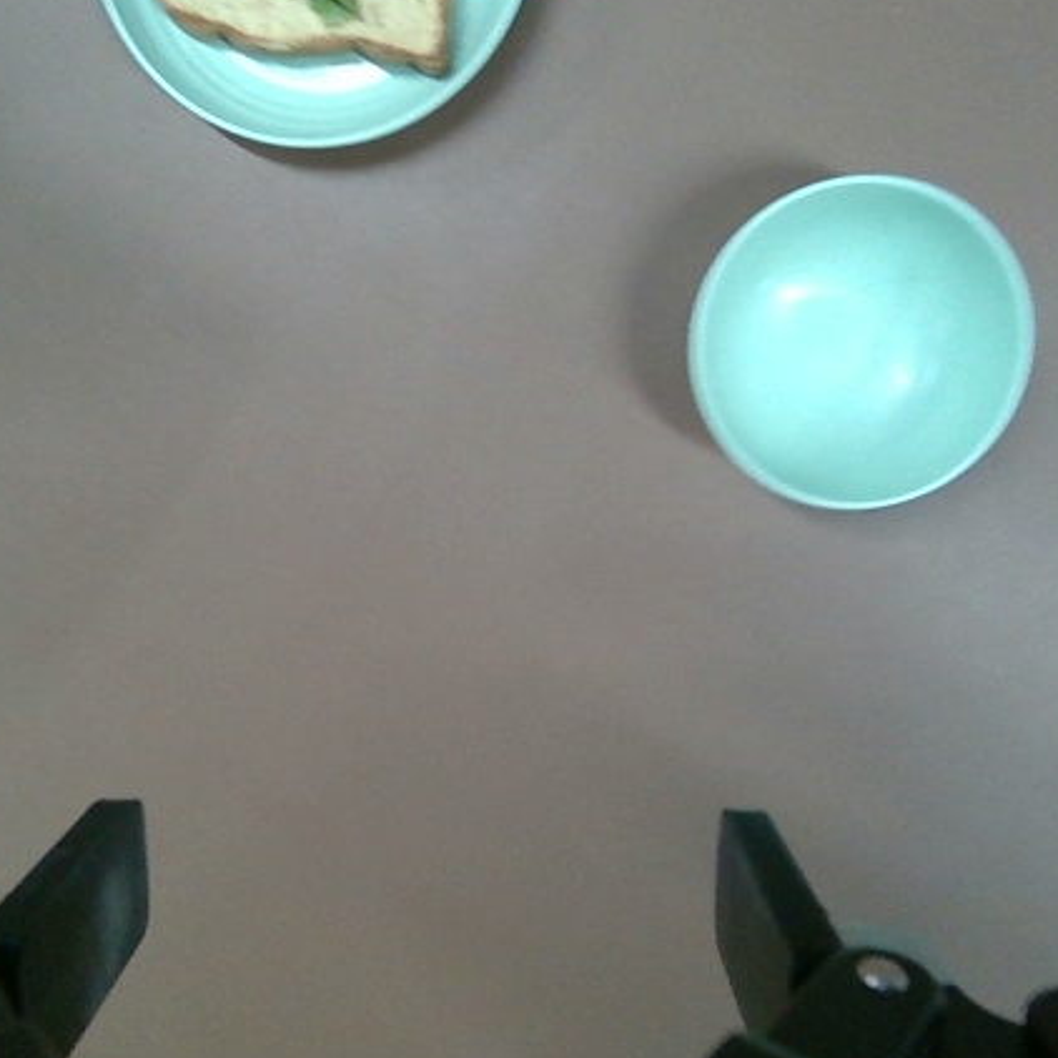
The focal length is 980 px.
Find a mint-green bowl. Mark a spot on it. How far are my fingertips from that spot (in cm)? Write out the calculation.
Where the fingertips would meet: at (433, 862), depth ≈ 16.4 cm
Mint-green bowl: at (863, 314), depth ≈ 44.2 cm
Ahead = object depth − fingertip depth = 44.2 − 16.4 = 27.8 cm
Right of the fingertips ≈ 17.9 cm
Down from the fingertips ≈ -14.4 cm
Distance = √(ahead² + right² + down²) = √(27.8² + 17.9² + (-14.4)²) = 36.1 cm
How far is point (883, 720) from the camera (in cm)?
47.3
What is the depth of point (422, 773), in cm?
49.6
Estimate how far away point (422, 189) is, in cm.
45.3
